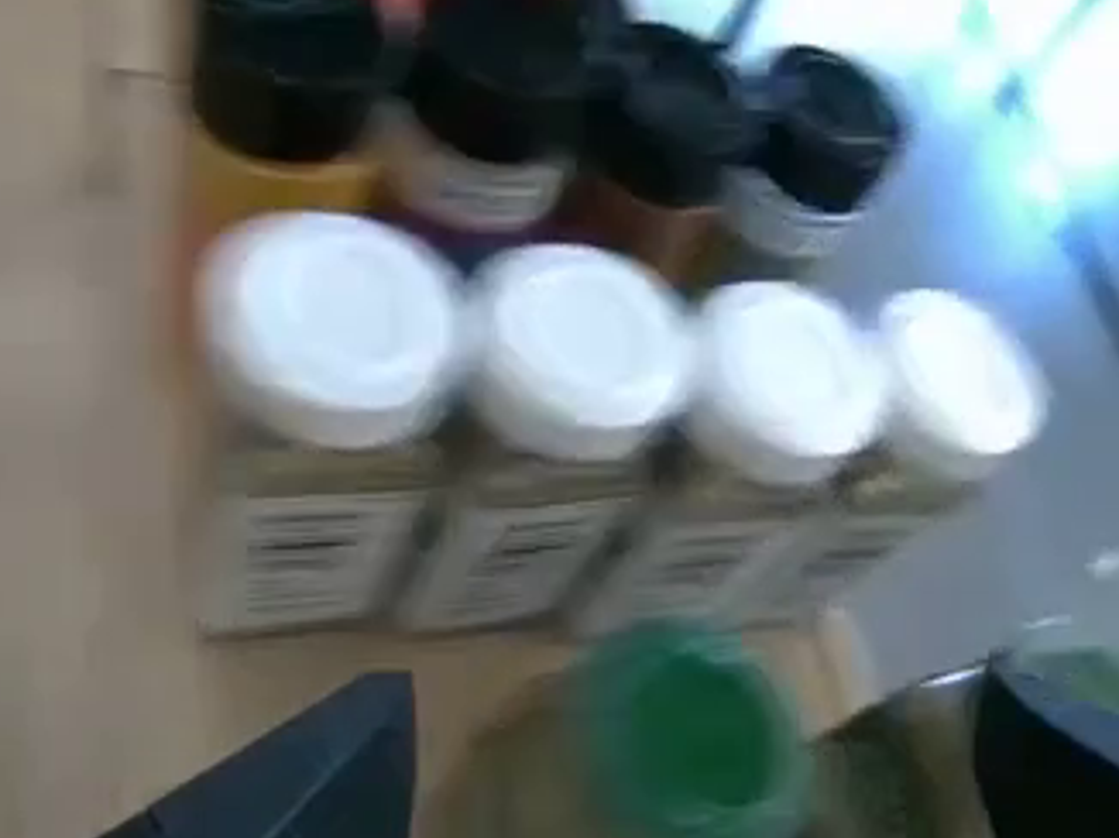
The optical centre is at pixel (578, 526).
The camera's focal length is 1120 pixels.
**Measured from the camera, what are the coordinates of the pale lid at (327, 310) along x right, y down, z forward? Please use cm.**
(-4.8, -3.9, 19.8)

